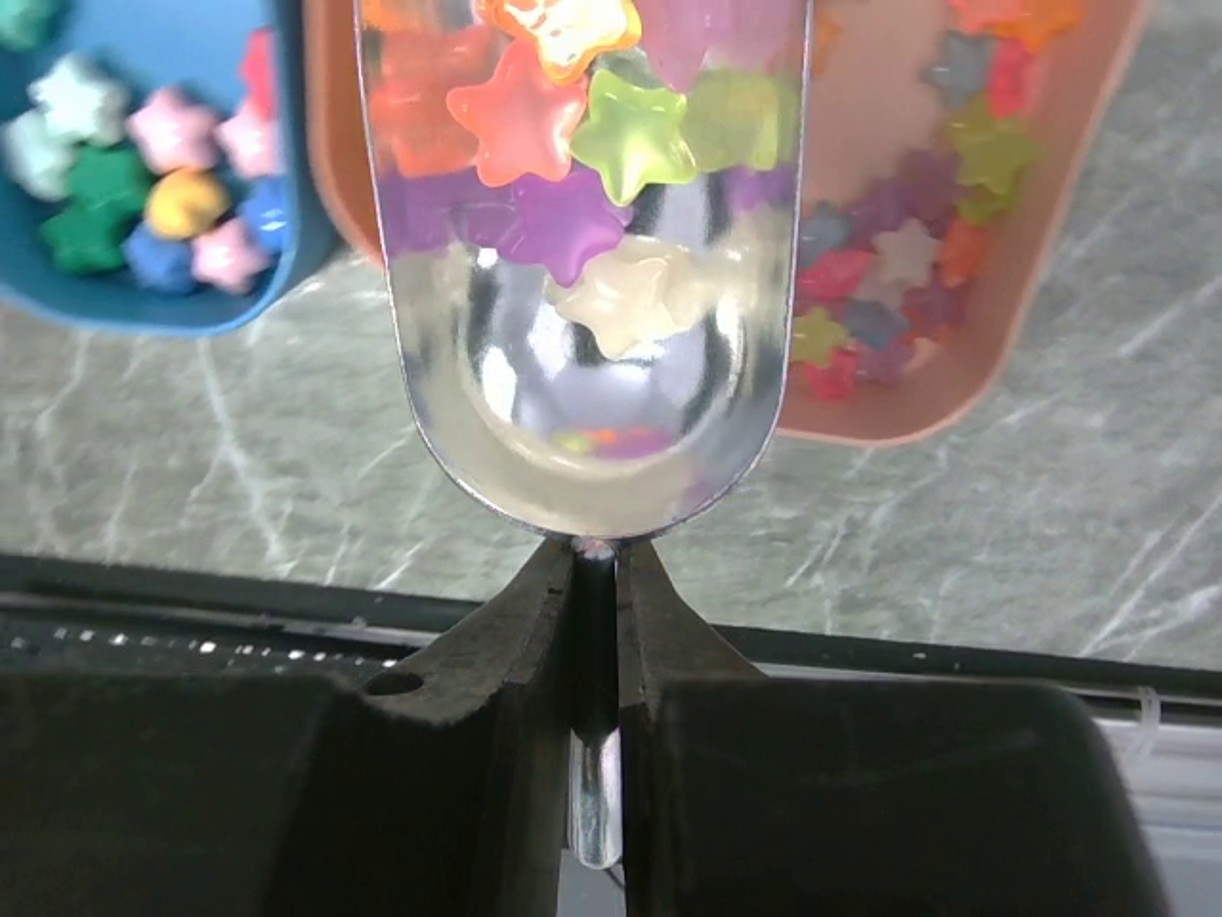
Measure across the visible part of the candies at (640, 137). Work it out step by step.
Actual size: about 1.5 cm
Opposite edges: (619, 205), (657, 87)
Apparent size = sqrt((657 - 619)^2 + (205 - 87)^2) = 124 px
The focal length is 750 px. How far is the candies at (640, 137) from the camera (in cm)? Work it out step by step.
Depth = focal length * actual size / apparent size = 750 * 1.5 / 124 = 9.1 cm
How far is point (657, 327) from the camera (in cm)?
10.6
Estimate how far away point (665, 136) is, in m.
0.096
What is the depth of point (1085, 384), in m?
0.273
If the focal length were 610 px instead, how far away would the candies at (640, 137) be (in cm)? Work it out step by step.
Depth = focal length * actual size / apparent size = 610 * 1.5 / 124 = 7.4 cm
